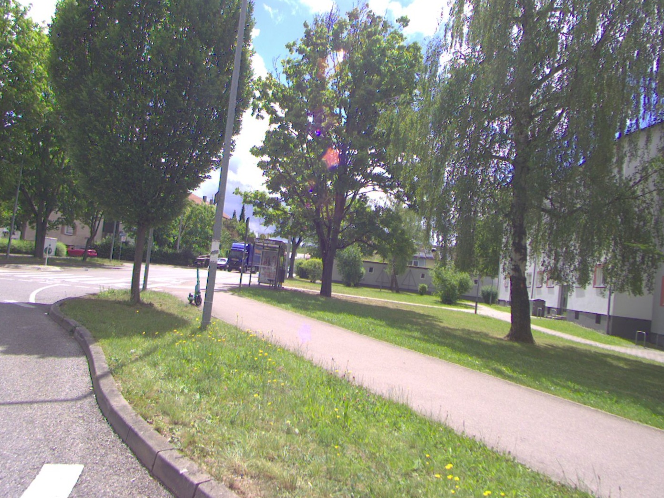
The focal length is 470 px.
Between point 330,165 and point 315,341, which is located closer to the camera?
point 315,341

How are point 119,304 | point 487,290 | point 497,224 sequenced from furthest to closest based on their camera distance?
point 487,290
point 497,224
point 119,304

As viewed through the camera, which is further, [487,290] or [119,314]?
[487,290]

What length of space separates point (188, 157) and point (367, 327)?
6364 mm

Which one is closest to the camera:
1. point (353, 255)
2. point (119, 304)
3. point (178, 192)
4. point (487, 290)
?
point (119, 304)

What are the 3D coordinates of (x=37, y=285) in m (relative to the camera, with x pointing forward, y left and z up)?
(15.43, 10.07, -1.20)

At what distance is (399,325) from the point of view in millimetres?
15309

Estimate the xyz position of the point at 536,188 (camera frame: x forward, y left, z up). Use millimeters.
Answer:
(13867, -5781, 1638)

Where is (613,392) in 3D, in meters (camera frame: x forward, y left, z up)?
(8.12, -4.63, -2.30)

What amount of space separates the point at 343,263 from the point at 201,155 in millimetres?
36095

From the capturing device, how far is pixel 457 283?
36.9 metres

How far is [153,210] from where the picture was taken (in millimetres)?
11116

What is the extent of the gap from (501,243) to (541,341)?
491 cm

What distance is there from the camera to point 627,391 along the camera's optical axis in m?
8.79

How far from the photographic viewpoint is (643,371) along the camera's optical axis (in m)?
13.1

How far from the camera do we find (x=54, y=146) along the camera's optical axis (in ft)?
109

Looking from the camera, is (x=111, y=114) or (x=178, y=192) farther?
(x=178, y=192)

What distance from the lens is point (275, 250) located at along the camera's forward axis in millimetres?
27933

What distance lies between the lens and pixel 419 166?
1555 centimetres

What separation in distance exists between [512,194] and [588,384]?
33.2ft

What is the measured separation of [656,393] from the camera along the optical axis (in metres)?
9.30

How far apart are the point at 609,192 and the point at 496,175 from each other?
307 centimetres

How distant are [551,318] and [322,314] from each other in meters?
24.2
